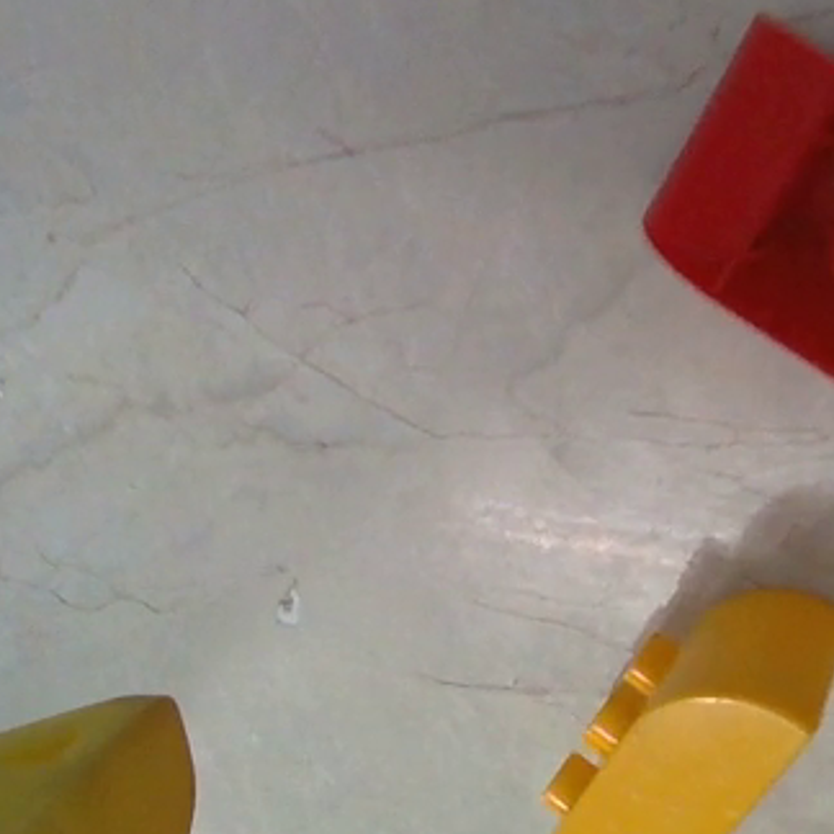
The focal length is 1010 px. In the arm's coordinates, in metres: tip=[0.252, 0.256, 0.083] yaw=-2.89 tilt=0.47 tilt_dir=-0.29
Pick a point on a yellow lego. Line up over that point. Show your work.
Yellow lego: at (706, 716)
Spot straight below the gripper: (749, 497)
Gap right in the picture ≈ 0.003 m
Gap up in the picture ≈ -0.019 m
Picture right, in the arm's axes = (cos(yaw), sin(yaw)) = (cos(-2.89), sin(-2.89)) = (-0.969, -0.249)
Picture up, in the arm's axes = (-sin(yaw), cos(yaw)) = (0.249, -0.969)
Move = gap right × picture right + gap up × picture up = 0.003 × (-0.969, -0.249) + (-0.019) × (0.249, -0.969) = (-0.008, 0.018) m
Goal = tip + move = (0.252, 0.256) + (-0.008, 0.018) = (0.244, 0.274) m
Length of the move = √((-0.008)² + 0.018²) = 0.01970 m
Lined up before the move (within 0.02 m)? 0.01970 < 0.02, so yes
